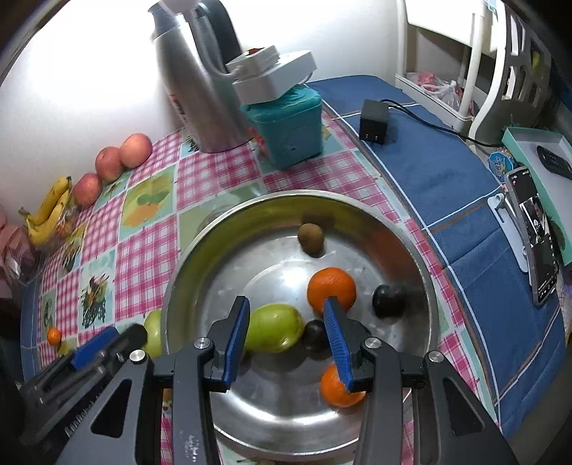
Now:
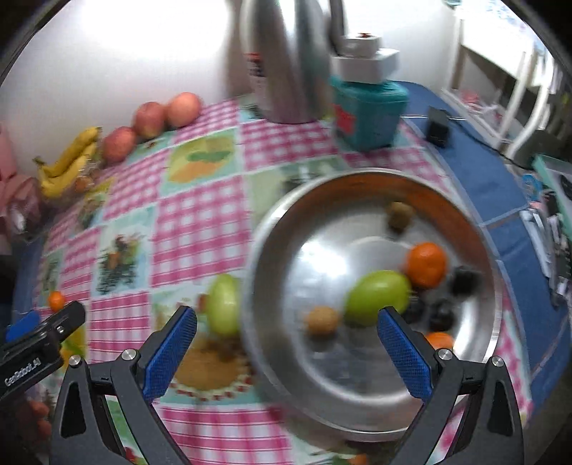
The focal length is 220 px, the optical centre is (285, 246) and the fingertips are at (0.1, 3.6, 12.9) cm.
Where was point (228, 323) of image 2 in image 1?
[157, 352]
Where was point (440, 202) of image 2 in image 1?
[357, 216]
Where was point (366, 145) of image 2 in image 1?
[285, 163]
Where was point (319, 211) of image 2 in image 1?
[229, 245]
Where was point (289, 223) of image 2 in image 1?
[198, 263]
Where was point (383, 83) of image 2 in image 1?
[288, 95]
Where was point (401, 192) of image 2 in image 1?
[314, 211]
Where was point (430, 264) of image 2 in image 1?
[333, 292]
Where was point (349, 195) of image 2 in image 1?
[260, 222]
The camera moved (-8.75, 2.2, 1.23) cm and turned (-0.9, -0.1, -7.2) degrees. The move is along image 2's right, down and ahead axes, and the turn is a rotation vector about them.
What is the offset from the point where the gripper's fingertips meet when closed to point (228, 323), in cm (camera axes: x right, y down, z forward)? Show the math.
In image 1: (157, 352)
Lens distortion: too large to triangulate
Estimated depth ≈ 14.7 cm
Right of the camera ≈ -4.0 cm
Down from the camera ≈ 5.5 cm
From the fingertips = (right, down, depth) - fingertips = (-4.0, 5.5, 14.7) - (0.1, 3.6, 12.9) = (-4.1, 1.9, 1.8) cm
Between the fingers? no
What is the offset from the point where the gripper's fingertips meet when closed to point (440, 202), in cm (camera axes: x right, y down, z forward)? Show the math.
In image 1: (357, 216)
Lens distortion: too large to triangulate
Estimated depth ≈ 17.7 cm
Right of the camera ≈ 15.6 cm
Down from the camera ≈ -4.4 cm
From the fingertips = (right, down, depth) - fingertips = (15.6, -4.4, 17.7) - (0.1, 3.6, 12.9) = (15.5, -8.0, 4.8) cm
Between the fingers? no
